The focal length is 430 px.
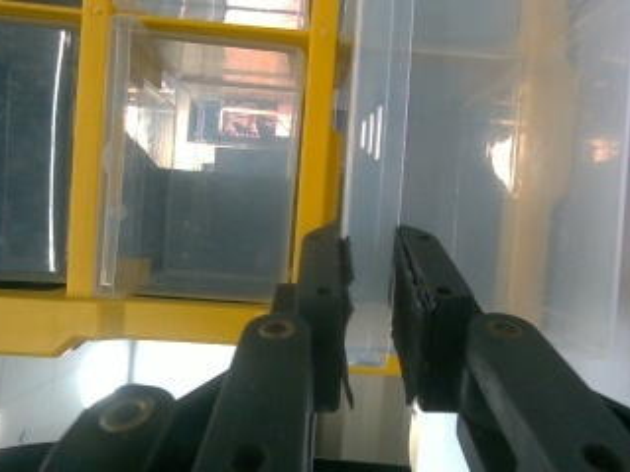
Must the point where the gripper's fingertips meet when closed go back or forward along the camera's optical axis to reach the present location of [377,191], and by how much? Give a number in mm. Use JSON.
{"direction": "back", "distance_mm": 21}

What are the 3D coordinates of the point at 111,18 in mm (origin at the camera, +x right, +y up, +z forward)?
(-83, 89, 175)

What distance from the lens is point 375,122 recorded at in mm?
91

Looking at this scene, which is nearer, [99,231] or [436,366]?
[436,366]

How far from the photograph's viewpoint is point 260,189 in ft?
0.634

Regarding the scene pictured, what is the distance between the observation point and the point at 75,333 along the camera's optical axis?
175 millimetres

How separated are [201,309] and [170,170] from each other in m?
0.066

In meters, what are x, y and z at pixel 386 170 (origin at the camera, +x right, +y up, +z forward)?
(0.016, 0.014, 0.092)

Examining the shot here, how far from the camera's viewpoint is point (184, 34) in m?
0.184

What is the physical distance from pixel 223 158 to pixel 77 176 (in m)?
0.060

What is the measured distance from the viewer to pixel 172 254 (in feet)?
0.638

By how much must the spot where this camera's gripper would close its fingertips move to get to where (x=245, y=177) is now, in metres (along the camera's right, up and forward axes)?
(-0.044, 0.034, 0.081)

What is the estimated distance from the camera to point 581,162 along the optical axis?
0.583 feet

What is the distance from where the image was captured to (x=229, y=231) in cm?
19.3

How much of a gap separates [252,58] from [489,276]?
0.474ft

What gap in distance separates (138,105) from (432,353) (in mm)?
170

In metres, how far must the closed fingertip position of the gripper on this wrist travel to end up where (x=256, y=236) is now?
0.089

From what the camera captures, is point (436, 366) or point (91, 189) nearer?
point (436, 366)

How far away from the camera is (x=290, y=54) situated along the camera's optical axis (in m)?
0.188

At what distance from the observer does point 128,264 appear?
7.33 inches

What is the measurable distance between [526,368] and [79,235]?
175 millimetres

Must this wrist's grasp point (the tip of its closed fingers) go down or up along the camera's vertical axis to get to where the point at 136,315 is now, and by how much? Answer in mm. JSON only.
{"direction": "down", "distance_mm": 26}

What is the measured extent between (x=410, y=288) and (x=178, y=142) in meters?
0.150

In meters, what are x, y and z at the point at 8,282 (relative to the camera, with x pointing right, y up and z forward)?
(-0.130, -0.020, 0.183)

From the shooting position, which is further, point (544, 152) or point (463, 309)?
point (544, 152)
